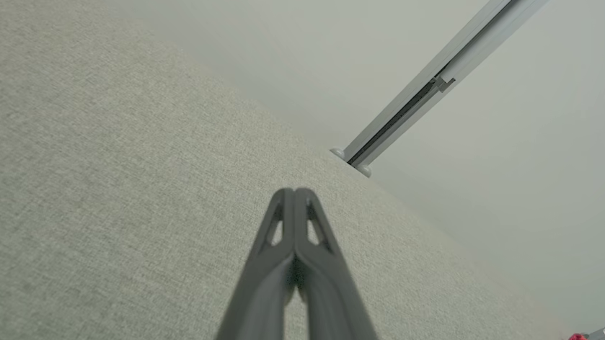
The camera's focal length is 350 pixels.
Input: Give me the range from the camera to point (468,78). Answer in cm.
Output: 75.2
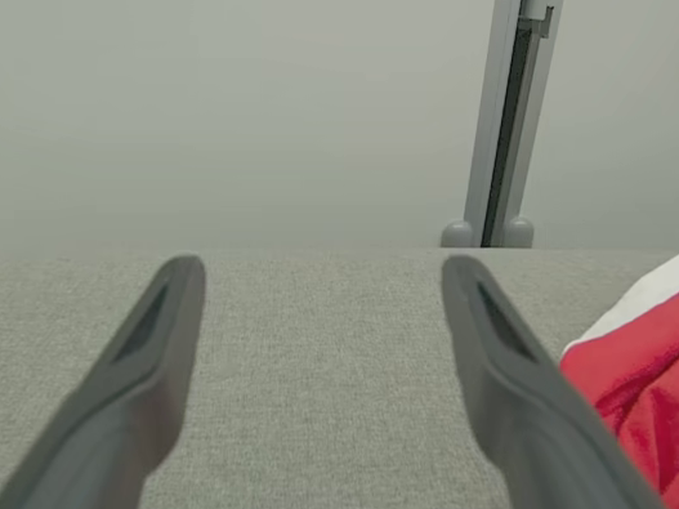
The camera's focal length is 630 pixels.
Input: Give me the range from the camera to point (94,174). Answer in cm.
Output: 78.2
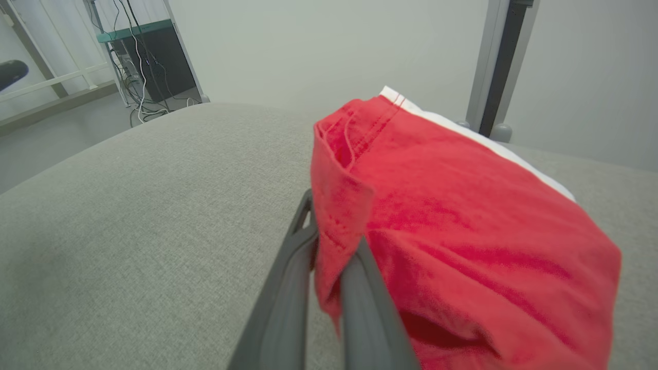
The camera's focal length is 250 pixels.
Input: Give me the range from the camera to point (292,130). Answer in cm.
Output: 36.3
